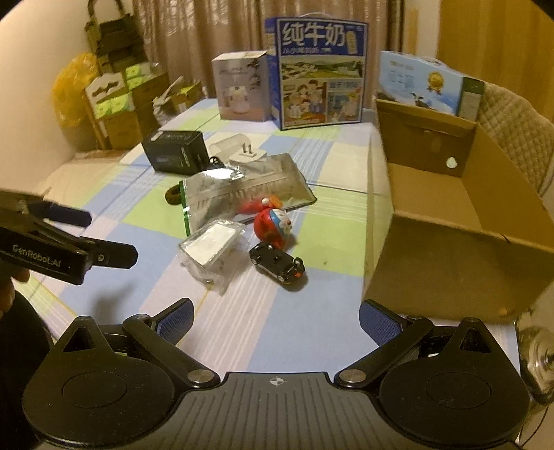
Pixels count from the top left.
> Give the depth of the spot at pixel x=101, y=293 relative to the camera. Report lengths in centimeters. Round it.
28
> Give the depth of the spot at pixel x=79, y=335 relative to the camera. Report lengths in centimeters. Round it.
6
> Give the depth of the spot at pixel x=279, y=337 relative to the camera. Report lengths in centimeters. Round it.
25
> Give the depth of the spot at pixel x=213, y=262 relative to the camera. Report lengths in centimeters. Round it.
27
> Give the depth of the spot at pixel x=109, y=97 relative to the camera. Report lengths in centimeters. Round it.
109
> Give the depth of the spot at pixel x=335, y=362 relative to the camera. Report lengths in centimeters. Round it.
22
